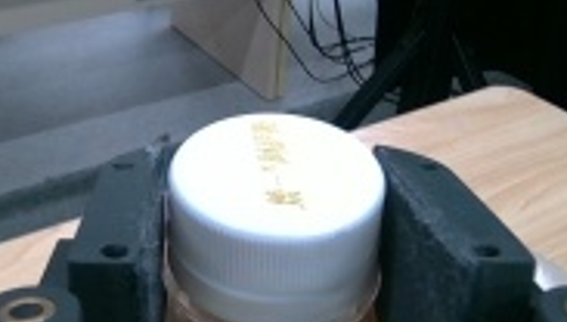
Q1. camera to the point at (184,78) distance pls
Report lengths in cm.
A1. approx. 186 cm

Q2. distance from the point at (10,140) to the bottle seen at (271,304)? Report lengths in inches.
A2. approx. 63 in

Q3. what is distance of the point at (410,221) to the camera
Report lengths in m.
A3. approx. 0.08 m

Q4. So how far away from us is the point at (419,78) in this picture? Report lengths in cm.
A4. approx. 155 cm

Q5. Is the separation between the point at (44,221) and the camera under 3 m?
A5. yes

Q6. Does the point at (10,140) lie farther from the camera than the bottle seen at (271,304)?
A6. yes

